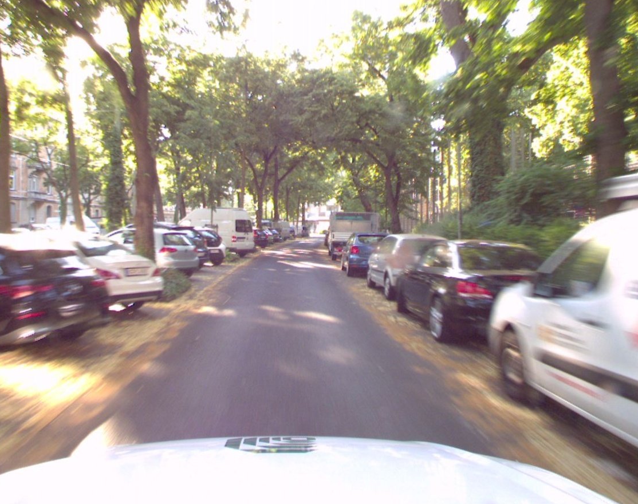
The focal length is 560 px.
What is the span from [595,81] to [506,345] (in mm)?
7879

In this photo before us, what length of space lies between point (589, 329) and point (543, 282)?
0.82m

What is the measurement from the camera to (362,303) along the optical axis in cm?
1181

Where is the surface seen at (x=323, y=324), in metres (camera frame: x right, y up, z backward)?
(0.02, -1.14, -9.09)

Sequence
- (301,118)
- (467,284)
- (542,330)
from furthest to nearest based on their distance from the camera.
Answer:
(301,118) > (467,284) > (542,330)

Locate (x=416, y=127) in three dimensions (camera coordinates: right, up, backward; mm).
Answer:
(5675, 7497, -34138)

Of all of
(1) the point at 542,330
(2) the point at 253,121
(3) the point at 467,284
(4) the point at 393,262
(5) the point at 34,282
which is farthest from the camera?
(2) the point at 253,121

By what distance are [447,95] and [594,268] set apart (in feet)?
32.4

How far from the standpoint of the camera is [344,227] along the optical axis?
27.8 meters

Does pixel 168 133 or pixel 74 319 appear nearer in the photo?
pixel 74 319

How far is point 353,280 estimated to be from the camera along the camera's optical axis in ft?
57.2

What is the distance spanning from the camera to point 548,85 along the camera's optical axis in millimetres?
13469

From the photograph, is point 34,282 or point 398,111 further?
point 398,111

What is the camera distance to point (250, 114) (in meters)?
33.5

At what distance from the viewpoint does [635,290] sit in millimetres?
3664

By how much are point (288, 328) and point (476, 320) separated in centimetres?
287

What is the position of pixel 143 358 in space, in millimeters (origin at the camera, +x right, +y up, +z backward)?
(-2161, -1271, -6617)

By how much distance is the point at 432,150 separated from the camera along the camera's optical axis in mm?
31983

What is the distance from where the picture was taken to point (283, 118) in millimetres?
31566

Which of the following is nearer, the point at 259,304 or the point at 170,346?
the point at 170,346

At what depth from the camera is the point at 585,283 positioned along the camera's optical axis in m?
4.54

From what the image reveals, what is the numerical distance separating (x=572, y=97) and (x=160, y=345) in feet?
36.1

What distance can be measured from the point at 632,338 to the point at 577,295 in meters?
0.85
